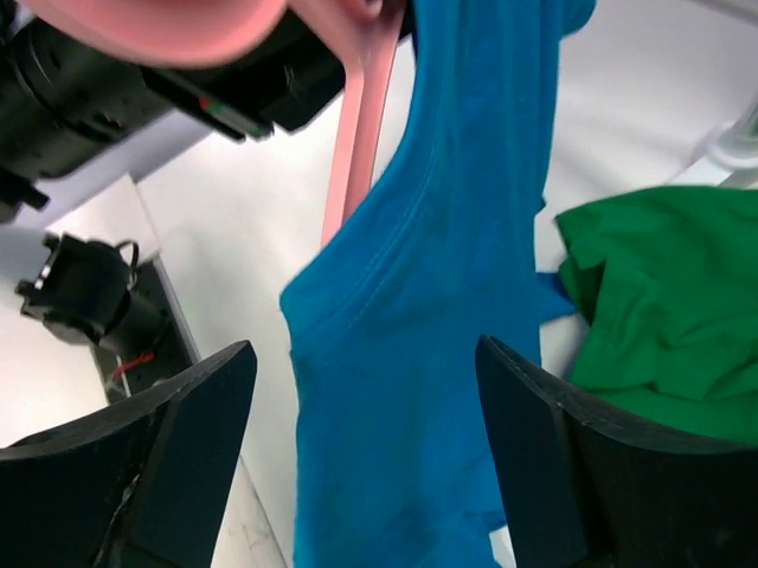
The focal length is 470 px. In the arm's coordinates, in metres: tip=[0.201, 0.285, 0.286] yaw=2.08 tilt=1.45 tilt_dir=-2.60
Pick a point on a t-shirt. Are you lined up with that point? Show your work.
T-shirt: at (659, 272)
Where the gripper would land, going straight down: (465, 487)
Error right in the image ≈ 0.180 m
Error up in the image ≈ 0.152 m
Image right, in the arm's axes = (cos(yaw), sin(yaw)) = (cos(2.08), sin(2.08)) = (-0.487, 0.873)
Image up, in the arm's axes = (-sin(yaw), cos(yaw)) = (-0.873, -0.487)
Move = error right × image right + error up × image up = 0.180 × (-0.487, 0.873) + 0.152 × (-0.873, -0.487) = (-0.220, 0.083) m
New position = tip + move = (0.201, 0.285) + (-0.220, 0.083) = (-0.019, 0.368) m
Length of the move = √((-0.220)² + 0.083²) = 0.235 m
Lined up (within 0.02 m)? 0.235 ≥ 0.02, so no
